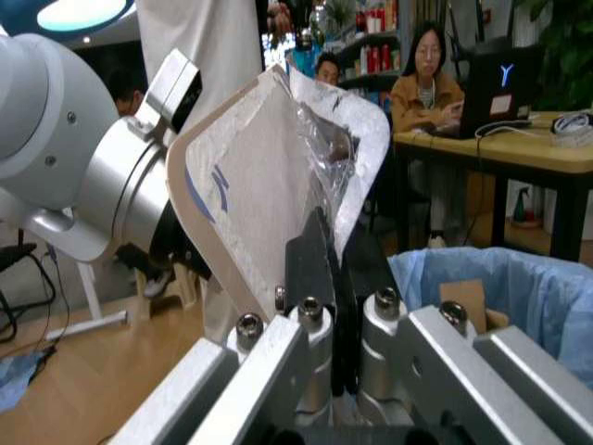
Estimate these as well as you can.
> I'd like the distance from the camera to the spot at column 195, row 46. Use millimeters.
753
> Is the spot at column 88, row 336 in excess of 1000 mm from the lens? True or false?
true
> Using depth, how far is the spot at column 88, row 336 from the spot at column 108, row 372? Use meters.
0.436
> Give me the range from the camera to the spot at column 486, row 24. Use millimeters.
2980
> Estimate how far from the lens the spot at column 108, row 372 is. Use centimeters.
156.6
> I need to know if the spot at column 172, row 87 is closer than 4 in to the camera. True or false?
false
